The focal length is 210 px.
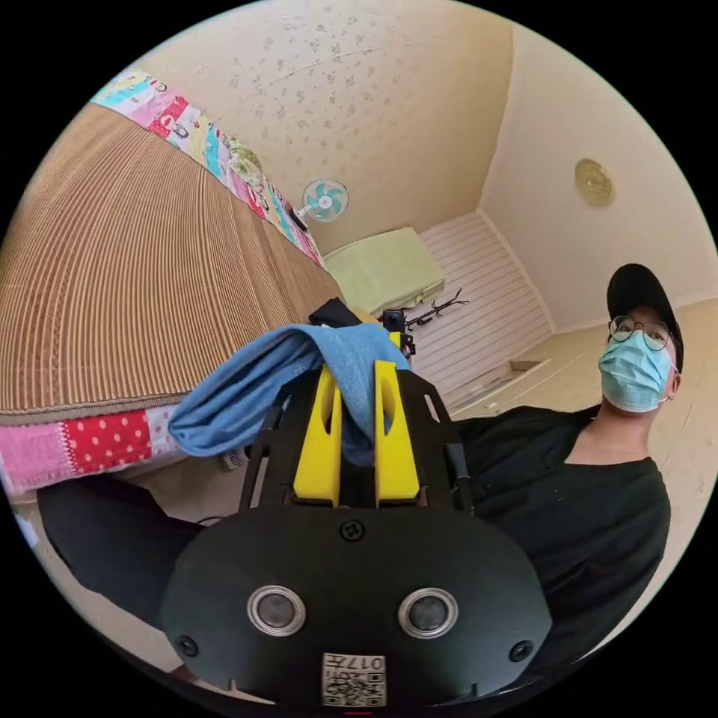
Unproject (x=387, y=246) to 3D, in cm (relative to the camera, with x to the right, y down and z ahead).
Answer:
(33.2, -157.1, 248.3)

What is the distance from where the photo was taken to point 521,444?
0.30 metres

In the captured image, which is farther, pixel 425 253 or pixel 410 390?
pixel 425 253

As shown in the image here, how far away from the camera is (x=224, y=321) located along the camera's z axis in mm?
356

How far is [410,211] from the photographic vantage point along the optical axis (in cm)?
224.5

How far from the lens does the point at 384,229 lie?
245.0 cm

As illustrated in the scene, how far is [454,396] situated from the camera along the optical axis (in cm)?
282.3

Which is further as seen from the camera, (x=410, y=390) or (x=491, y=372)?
(x=491, y=372)

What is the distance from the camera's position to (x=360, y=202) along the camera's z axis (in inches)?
72.46

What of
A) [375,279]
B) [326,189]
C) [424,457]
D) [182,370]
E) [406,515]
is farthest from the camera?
[375,279]

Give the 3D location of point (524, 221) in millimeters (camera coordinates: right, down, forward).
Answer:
(2184, -1960, 1930)

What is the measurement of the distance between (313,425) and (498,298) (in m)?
3.52

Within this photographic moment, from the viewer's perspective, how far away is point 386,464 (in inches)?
2.75

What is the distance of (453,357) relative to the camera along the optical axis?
2849mm

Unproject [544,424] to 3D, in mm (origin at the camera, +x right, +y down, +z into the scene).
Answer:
(346, 108, 306)

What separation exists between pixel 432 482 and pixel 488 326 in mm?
3308

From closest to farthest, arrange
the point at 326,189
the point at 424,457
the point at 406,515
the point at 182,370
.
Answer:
the point at 406,515 < the point at 424,457 < the point at 182,370 < the point at 326,189

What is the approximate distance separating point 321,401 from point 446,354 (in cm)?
302.7

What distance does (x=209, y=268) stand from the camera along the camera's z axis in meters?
0.36

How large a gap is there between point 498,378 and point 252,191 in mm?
3382

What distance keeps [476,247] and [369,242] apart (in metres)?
1.75

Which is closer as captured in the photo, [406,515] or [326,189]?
[406,515]

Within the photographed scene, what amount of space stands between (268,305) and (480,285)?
125.36 inches
